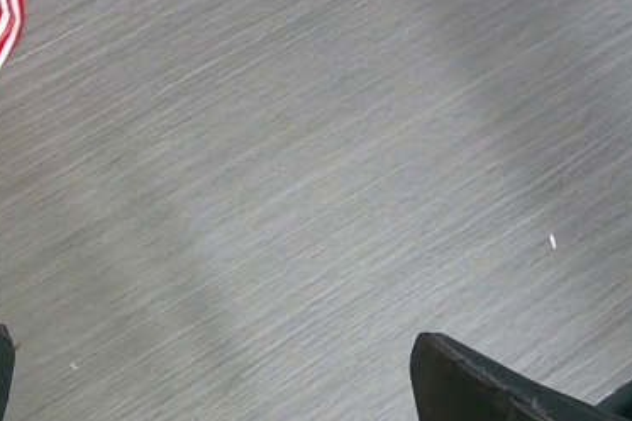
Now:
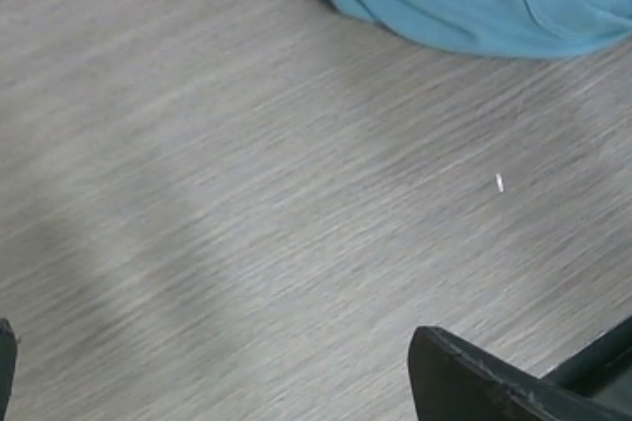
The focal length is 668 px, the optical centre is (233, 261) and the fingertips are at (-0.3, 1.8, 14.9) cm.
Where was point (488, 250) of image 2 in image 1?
[547, 296]
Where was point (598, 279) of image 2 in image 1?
out of view
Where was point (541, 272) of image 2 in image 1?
[594, 312]
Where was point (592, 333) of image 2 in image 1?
out of view
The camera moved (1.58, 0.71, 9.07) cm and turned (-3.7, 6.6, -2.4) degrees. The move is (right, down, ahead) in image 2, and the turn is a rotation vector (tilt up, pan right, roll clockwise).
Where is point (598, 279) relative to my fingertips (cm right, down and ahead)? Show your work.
Same point in image 1: out of view, so can't triangulate
Depth: about 33.5 cm
Right of the camera: about 18.5 cm
Down from the camera: about 0.9 cm
Offset = (right, down, depth) - fingertips = (18.5, 0.9, 33.5) - (-0.3, 1.8, 14.9) = (18.8, -0.9, 18.6) cm
Between the fingers? no
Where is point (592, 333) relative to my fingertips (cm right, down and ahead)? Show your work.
Same point in image 1: out of view, so can't triangulate
Depth: about 33.4 cm
Right of the camera: about 18.1 cm
Down from the camera: about 3.6 cm
Offset = (right, down, depth) - fingertips = (18.1, 3.6, 33.4) - (-0.3, 1.8, 14.9) = (18.4, 1.8, 18.5) cm
Between the fingers? no
